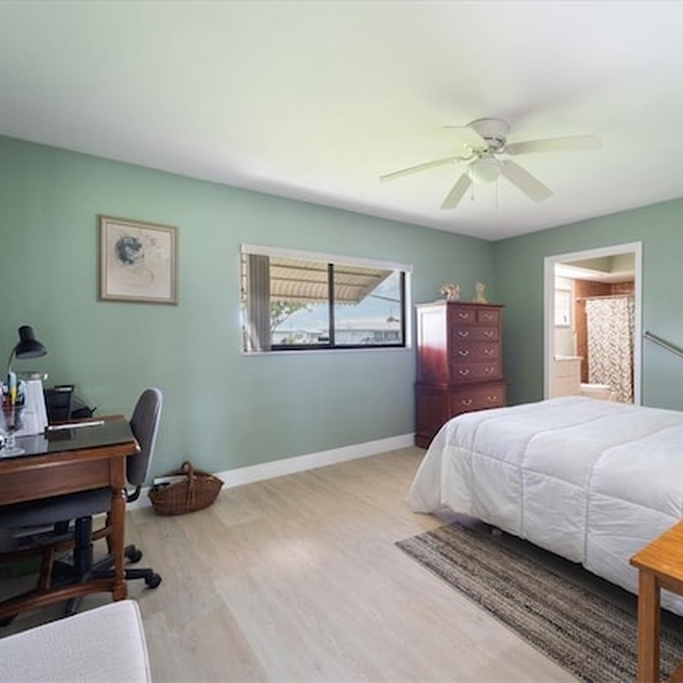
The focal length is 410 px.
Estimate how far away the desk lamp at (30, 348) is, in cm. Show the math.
Endpoints: (7, 368), (47, 349)
Actual size ≈ 21.8 cm
Size in pixels = √((47 - 7)² + (368 - 349)²) = 44 px
Distance = focal length × actual size / size in pixels = 410 × 21.8 / 44 = 203.1 cm
